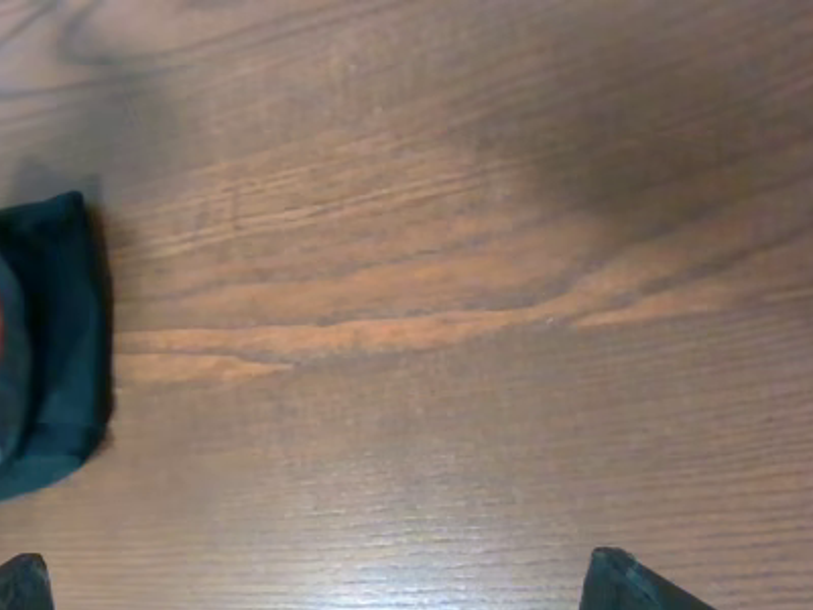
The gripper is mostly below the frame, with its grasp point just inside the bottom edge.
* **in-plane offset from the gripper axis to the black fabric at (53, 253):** left 16 cm; down 4 cm
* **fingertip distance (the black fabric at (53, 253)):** 36 cm
